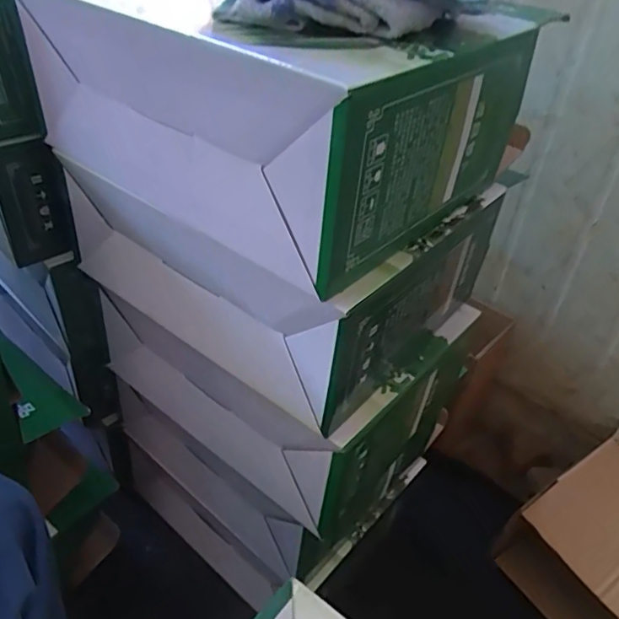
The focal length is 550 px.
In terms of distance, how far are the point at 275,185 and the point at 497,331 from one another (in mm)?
576

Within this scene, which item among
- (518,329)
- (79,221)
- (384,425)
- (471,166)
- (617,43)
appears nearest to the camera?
(471,166)

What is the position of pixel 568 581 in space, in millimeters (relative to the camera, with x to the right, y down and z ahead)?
(350, 368, 748)

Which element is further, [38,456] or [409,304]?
[38,456]

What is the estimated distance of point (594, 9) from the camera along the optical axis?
2.184 ft

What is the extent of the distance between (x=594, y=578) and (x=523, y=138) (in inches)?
21.07

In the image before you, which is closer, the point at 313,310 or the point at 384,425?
the point at 313,310

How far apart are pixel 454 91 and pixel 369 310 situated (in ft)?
0.514

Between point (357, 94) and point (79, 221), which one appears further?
point (79, 221)

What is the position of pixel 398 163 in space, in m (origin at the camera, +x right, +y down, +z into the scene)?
(0.057, -0.094, 0.356)

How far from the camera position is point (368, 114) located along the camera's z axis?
303mm

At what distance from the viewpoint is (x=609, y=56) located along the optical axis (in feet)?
2.211

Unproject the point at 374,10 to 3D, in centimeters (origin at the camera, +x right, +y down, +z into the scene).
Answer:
(4.1, -18.7, 34.7)

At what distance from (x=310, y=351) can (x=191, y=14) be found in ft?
1.642

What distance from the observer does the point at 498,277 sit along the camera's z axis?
0.902 metres

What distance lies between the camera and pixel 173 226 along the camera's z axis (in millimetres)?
445

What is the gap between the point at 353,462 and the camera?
48.6 centimetres

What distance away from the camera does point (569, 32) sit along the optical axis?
0.686 meters

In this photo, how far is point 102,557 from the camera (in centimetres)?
75.8

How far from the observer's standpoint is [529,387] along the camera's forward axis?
945 millimetres

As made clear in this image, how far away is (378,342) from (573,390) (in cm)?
59.1

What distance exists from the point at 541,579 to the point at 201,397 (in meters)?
0.534

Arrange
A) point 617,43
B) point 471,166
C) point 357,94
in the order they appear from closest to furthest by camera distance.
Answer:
point 357,94 → point 471,166 → point 617,43
